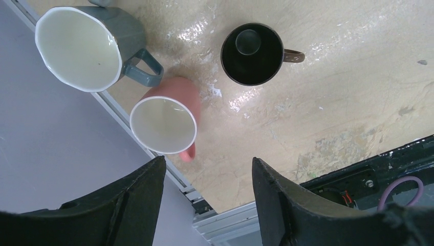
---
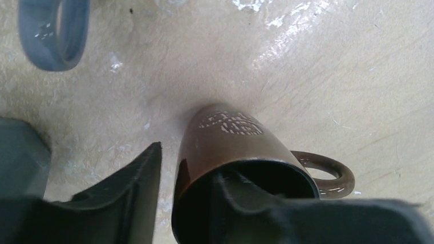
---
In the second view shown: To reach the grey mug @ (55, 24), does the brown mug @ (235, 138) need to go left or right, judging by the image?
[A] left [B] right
[A] left
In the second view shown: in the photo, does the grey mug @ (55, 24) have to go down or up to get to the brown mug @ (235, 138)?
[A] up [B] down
[B] down
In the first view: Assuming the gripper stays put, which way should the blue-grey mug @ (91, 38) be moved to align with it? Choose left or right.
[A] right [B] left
[A] right
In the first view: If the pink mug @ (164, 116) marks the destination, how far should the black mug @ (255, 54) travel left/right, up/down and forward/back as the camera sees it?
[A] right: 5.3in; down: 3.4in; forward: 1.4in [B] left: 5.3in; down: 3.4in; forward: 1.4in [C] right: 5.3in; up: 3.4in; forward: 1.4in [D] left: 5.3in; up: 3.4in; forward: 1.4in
[B] left: 5.3in; down: 3.4in; forward: 1.4in
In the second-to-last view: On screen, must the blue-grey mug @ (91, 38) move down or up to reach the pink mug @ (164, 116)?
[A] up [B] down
[B] down
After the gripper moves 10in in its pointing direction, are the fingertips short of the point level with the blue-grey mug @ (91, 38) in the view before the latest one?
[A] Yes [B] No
[B] No
